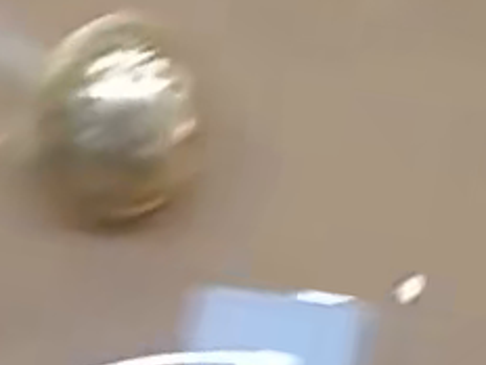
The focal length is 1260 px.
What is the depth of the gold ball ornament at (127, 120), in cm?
38.9
